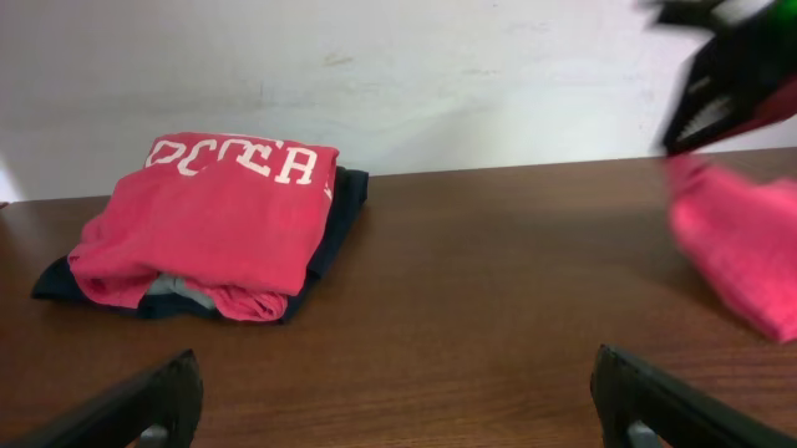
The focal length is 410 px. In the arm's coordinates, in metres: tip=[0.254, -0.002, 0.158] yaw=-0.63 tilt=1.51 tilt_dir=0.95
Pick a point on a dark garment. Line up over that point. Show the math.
Dark garment: pixel (56, 288)
Going straight down, the gripper lands: below the picture
Gap right in the picture ≈ -0.339 m
Gap up in the picture ≈ 0.238 m
Picture right, in the arm's axes = (cos(yaw), sin(yaw)) = (cos(-0.63), sin(-0.63)) = (0.808, -0.589)
Picture up, in the arm's axes = (-sin(yaw), cos(yaw)) = (0.589, 0.808)
Move = gap right × picture right + gap up × picture up = -0.339 × (0.808, -0.589) + 0.238 × (0.589, 0.808) = (-0.134, 0.392) m
Goal = tip + move = (0.254, -0.002) + (-0.134, 0.392) = (0.120, 0.390) m
Distance to move = √((-0.134)² + 0.392²) = 0.414 m
Lined up already (within 0.02 m)? 0.414 ≥ 0.02, so no
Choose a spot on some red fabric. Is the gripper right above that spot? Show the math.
Red fabric: pixel (212, 219)
Going straight down, the gripper lands: below the picture
Gap right in the picture ≈ -0.163 m
Gap up in the picture ≈ 0.234 m
Picture right, in the arm's axes = (cos(yaw), sin(yaw)) = (cos(-0.63), sin(-0.63)) = (0.808, -0.589)
Picture up, in the arm's axes = (-sin(yaw), cos(yaw)) = (0.589, 0.808)
Move = gap right × picture right + gap up × picture up = -0.163 × (0.808, -0.589) + 0.234 × (0.589, 0.808) = (0.006, 0.285) m
Goal = tip + move = (0.254, -0.002) + (0.006, 0.285) = (0.260, 0.283) m
Distance to move = √(0.006² + 0.285²) = 0.285 m
Lined up (within 0.02 m)? 0.285 ≥ 0.02, so no
